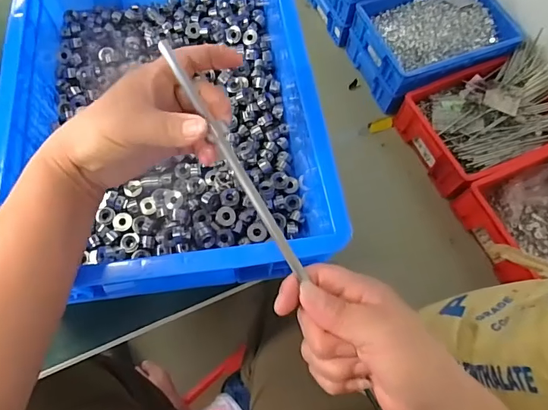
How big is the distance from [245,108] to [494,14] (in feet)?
4.417

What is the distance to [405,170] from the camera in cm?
138.0

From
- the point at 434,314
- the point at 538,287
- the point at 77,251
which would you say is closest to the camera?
the point at 77,251

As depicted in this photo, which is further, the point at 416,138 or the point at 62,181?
the point at 416,138

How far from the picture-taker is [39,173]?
0.931 ft

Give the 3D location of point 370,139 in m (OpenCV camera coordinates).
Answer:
(0.309, -0.219, 1.421)

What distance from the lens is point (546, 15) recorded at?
4.488 ft

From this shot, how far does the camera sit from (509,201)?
52.73 inches

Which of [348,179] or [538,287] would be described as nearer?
[538,287]

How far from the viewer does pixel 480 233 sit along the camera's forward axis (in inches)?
49.64

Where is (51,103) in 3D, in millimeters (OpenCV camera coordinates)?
(-259, -119, 466)

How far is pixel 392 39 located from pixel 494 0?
0.437 metres

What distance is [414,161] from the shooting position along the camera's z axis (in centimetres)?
137.4

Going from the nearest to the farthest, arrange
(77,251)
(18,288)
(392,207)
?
(18,288) → (77,251) → (392,207)

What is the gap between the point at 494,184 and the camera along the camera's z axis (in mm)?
1335

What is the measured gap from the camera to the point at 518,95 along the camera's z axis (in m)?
1.340

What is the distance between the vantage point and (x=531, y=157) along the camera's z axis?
131.2cm

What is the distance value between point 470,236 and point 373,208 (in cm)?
28.1

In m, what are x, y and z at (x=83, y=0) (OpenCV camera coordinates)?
(-0.259, -0.278, 0.532)

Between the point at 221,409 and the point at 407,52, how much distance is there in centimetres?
115.0

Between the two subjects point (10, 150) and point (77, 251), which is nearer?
point (77, 251)

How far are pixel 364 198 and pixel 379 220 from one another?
3.25 inches

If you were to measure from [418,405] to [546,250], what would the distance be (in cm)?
120.5
